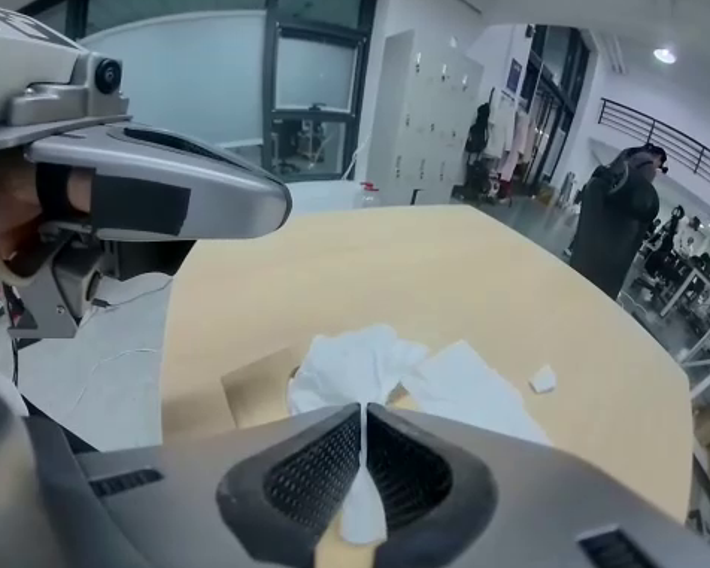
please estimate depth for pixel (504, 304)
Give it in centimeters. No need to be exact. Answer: 37
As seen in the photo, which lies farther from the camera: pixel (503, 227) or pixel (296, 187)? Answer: pixel (296, 187)
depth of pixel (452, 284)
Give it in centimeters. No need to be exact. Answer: 41
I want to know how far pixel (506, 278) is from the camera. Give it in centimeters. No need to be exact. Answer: 44
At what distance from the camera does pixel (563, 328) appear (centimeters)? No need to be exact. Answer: 33
